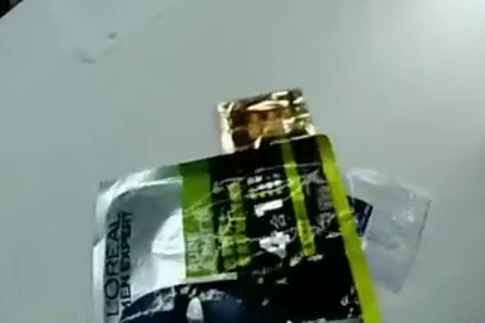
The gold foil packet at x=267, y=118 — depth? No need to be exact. 22 centimeters.
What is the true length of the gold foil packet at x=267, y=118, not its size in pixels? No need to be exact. 6 centimeters.
